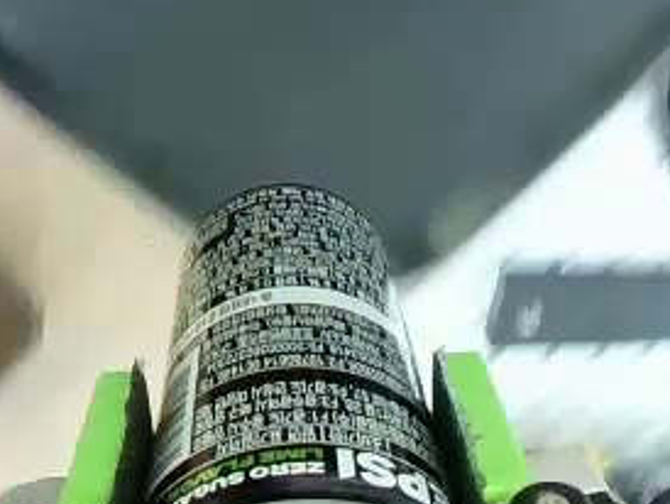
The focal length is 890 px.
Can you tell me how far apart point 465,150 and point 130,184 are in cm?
12.2

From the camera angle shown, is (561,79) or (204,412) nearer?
(204,412)

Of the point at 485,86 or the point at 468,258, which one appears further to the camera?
the point at 468,258

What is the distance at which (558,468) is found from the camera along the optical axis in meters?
0.117

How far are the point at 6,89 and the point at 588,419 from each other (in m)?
0.503

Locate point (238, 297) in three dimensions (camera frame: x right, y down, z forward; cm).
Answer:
(-1.7, 0.8, 15.4)

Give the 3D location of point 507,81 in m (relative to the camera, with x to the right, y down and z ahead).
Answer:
(0.062, -0.060, 0.310)

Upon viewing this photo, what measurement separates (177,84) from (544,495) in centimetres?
21.8

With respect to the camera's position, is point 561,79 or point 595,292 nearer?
point 561,79

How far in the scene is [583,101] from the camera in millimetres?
318

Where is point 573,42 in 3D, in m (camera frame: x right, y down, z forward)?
(0.087, -0.073, 0.305)

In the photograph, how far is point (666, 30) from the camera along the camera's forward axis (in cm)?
30.8

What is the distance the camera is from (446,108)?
1.026 ft

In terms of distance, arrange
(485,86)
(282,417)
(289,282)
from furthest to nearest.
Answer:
(485,86), (289,282), (282,417)

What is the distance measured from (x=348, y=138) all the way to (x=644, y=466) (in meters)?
0.493

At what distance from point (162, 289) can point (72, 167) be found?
6.2 cm

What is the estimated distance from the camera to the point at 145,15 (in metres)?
0.276

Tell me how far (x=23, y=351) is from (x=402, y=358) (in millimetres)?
222

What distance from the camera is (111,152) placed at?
300mm

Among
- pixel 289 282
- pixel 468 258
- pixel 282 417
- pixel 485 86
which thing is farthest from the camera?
pixel 468 258

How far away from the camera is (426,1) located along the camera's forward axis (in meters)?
0.289

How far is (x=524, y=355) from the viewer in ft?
1.896

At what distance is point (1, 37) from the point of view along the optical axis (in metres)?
0.271
